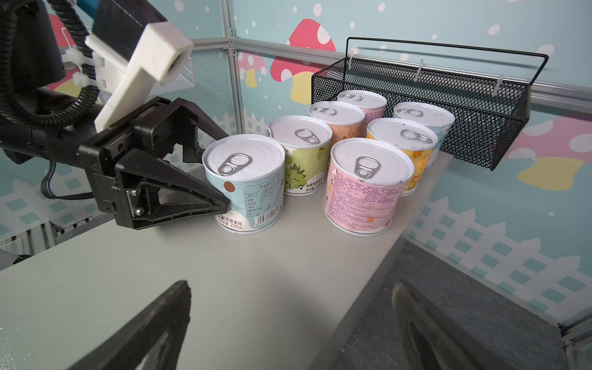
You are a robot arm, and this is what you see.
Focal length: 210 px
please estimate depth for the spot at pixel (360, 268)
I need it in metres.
0.177 meters.
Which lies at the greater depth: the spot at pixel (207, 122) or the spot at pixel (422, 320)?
The spot at pixel (207, 122).
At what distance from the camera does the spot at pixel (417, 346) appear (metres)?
0.080 meters.
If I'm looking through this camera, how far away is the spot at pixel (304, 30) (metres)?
0.634 meters.
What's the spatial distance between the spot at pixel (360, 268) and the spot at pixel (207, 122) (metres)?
0.200 meters.
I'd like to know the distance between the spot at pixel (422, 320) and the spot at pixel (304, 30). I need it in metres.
0.729 meters.
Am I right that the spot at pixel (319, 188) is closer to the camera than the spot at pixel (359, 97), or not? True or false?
True.
